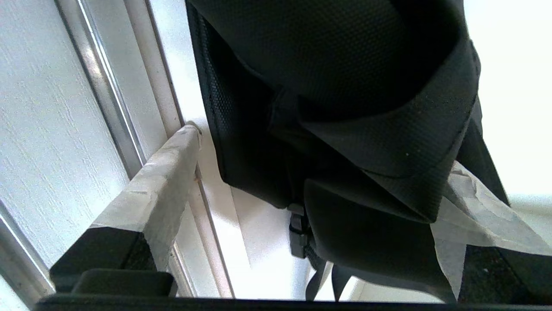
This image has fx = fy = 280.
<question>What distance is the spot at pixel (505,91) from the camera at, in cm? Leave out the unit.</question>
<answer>41.1</answer>
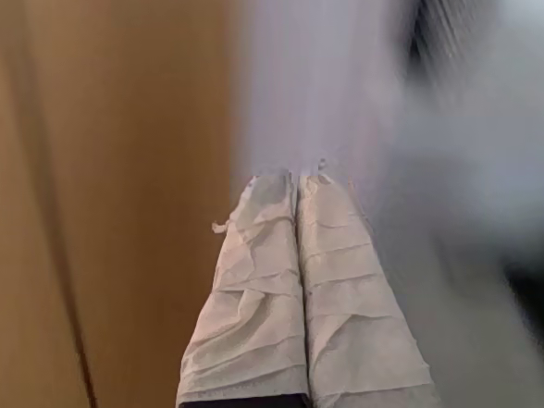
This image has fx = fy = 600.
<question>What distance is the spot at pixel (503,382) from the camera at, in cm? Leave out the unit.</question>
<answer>87.7</answer>
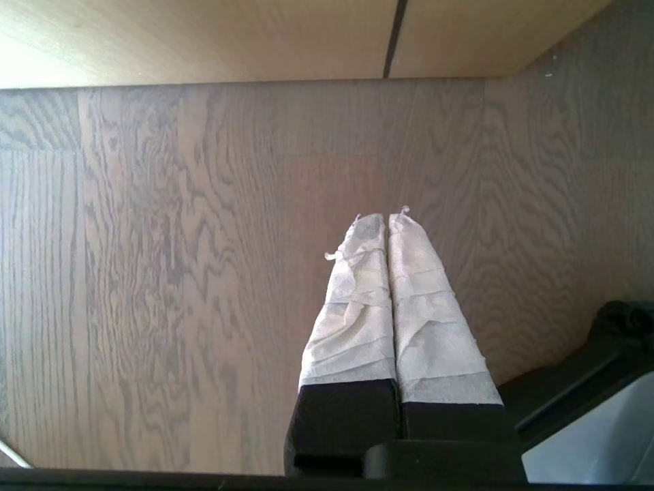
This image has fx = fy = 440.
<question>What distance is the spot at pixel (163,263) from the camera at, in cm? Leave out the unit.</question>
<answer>58.0</answer>
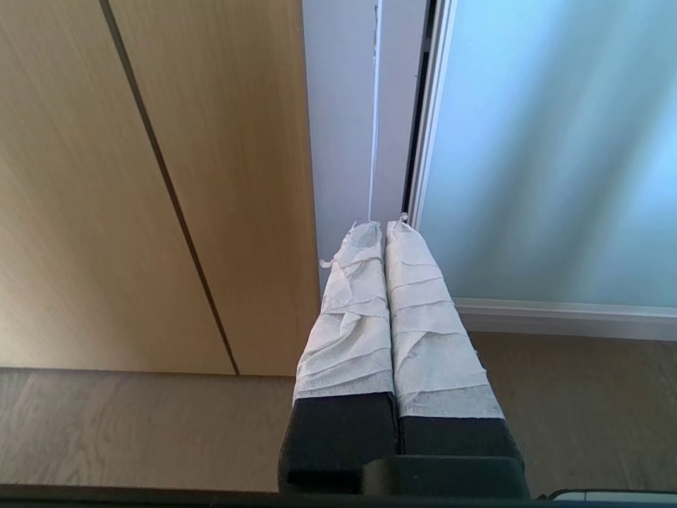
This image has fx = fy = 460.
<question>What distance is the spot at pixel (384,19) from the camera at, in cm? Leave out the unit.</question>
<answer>46.7</answer>
